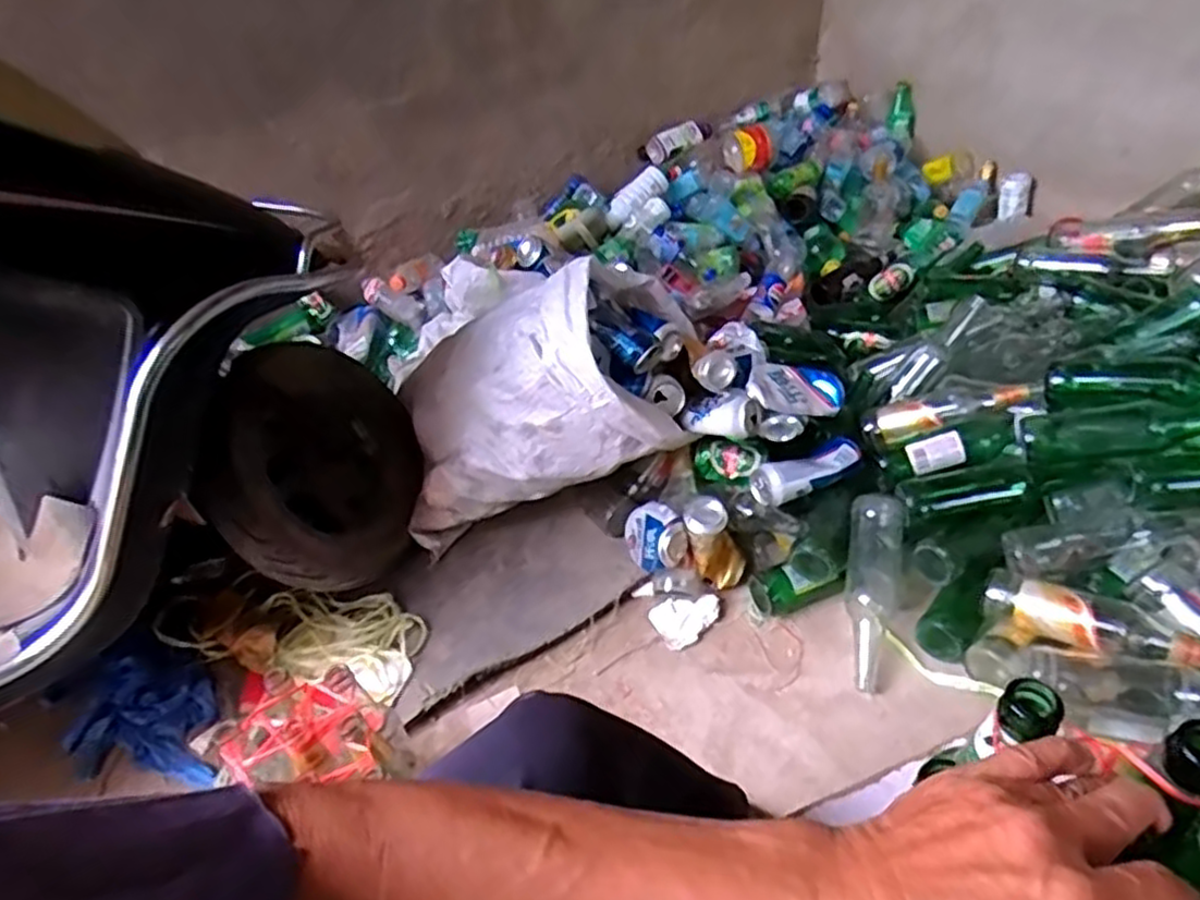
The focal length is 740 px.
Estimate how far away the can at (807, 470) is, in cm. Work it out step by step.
Edge pixels: (751, 494), (859, 447)
Physical size ≈ 17.3 cm
Size in the image = √((859 - 751)² + (494 - 447)²) = 118 px
Distance from the camera = focal length × physical size / size in the image = 740 × 17.3 / 118 = 108.5 cm
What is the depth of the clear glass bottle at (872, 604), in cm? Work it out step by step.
Edge pixels: (879, 492), (863, 692)
Physical size ≈ 27.8 cm
Size in the image = √((879 - 863)² + (692 - 492)²) = 201 px
Distance from the camera = focal length × physical size / size in the image = 740 × 27.8 / 201 = 102.3 cm
